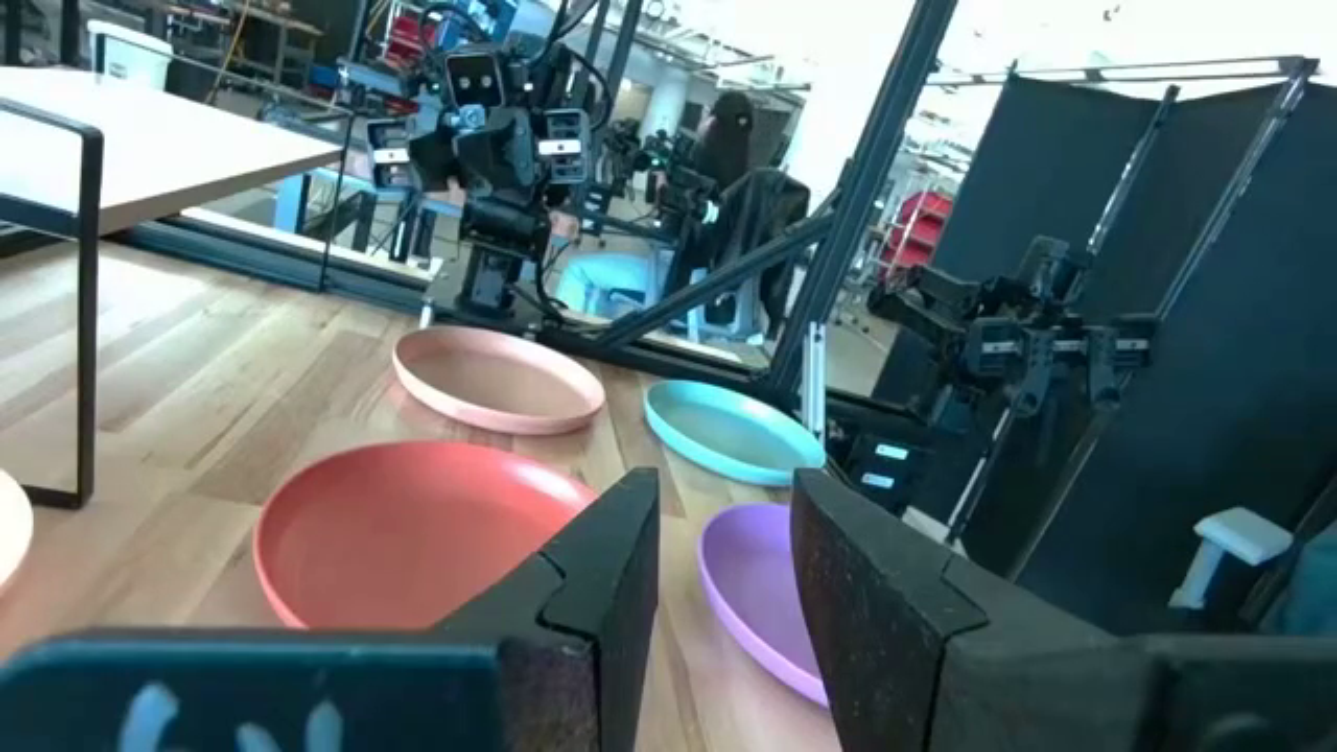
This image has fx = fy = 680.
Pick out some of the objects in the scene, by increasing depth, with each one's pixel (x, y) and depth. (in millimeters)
red plate: [395, 535]; 368 mm
purple plate: [744, 554]; 468 mm
pink plate: [477, 377]; 616 mm
turquoise plate: [734, 435]; 695 mm

